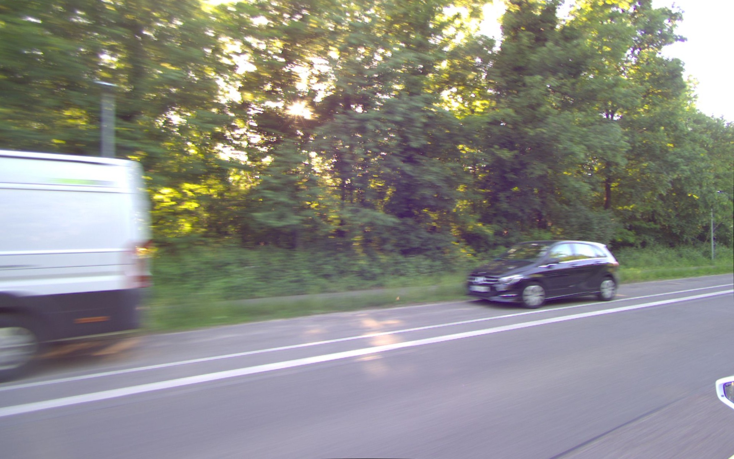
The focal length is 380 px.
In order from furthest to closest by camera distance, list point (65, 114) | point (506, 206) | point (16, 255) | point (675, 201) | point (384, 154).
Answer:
1. point (675, 201)
2. point (506, 206)
3. point (384, 154)
4. point (65, 114)
5. point (16, 255)

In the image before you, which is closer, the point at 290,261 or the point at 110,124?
the point at 110,124

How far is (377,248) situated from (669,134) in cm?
2162

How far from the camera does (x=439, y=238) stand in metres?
16.3

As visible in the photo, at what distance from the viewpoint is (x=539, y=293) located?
8.87 meters

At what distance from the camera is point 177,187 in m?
13.4

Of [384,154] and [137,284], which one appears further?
[384,154]

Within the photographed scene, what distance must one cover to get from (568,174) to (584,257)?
995 centimetres

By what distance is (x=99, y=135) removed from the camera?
9784mm

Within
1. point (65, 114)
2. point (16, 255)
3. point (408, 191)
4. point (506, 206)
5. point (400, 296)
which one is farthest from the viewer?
point (506, 206)

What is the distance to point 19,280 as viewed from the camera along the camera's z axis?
4.12m

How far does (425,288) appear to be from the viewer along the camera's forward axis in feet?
34.5

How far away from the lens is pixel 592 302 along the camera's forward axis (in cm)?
907

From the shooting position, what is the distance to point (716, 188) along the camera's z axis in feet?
107

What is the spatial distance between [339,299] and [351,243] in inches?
214

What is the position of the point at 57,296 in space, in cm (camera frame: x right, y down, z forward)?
(-356, 70, 430)

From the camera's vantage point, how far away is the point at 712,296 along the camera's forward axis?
32.4ft

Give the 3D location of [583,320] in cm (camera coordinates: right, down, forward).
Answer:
(396, 156, 696)

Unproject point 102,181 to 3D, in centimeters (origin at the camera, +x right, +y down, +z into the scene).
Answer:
(-327, -60, 460)

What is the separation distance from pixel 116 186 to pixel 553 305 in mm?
8580

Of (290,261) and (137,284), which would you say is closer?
(137,284)

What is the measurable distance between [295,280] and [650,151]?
2478 centimetres

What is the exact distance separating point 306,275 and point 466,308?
570 centimetres
